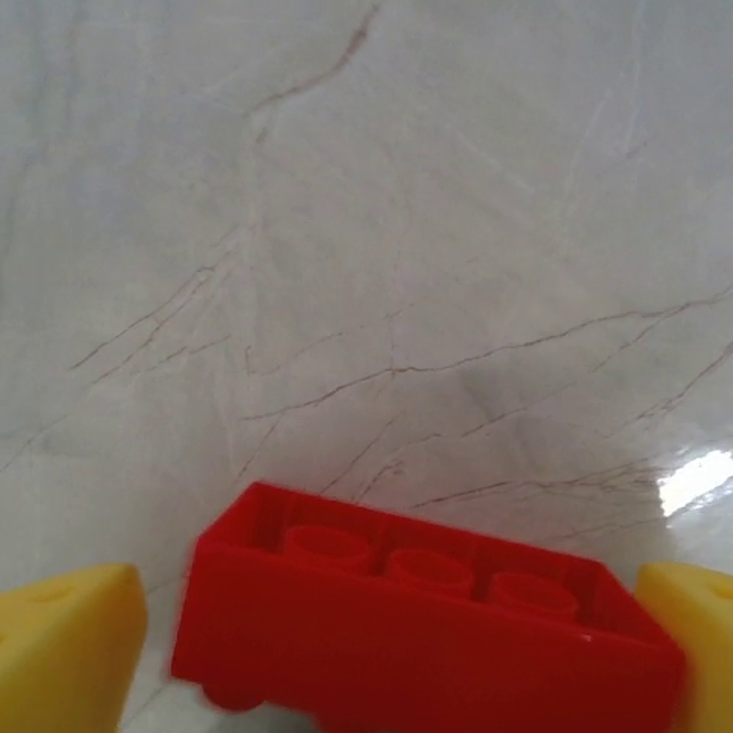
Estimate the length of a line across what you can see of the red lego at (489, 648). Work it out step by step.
True size ≈ 6.3 cm
Opposite edges: (186, 583), (682, 690)
Size in the image = √((682 − 186)² + (690 − 583)²) = 507 px
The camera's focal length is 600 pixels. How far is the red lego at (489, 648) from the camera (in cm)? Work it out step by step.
Depth = focal length × true size ÷ size in the image = 600 × 6.3 ÷ 507 = 7.5 cm
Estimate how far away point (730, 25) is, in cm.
9.9
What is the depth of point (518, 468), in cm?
10.4
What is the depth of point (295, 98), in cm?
10.2
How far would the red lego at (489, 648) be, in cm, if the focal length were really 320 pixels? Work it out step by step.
Depth = focal length × true size ÷ size in the image = 320 × 6.3 ÷ 507 = 4.0 cm
